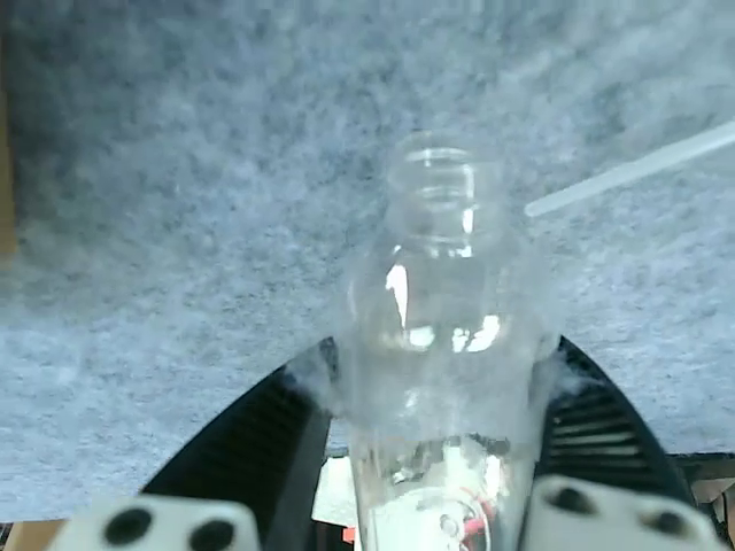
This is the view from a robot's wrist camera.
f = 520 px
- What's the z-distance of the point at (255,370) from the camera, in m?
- 0.175 m
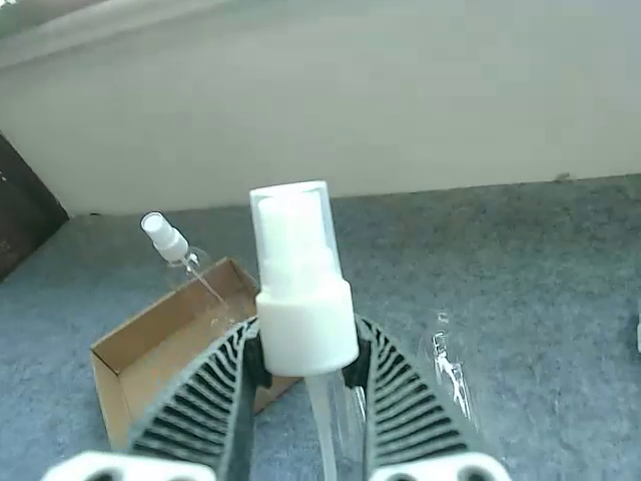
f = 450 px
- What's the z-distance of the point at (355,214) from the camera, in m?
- 0.502 m
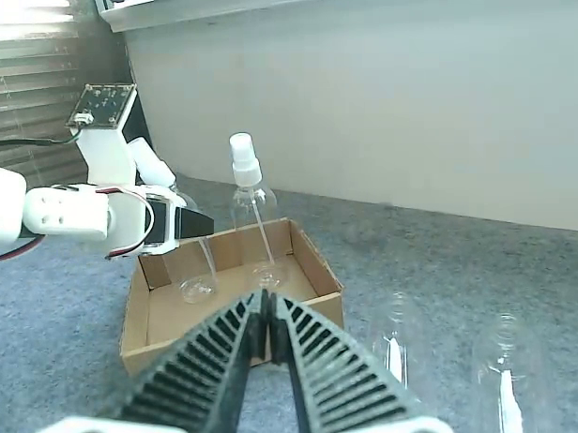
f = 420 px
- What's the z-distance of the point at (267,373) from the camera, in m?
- 0.294 m
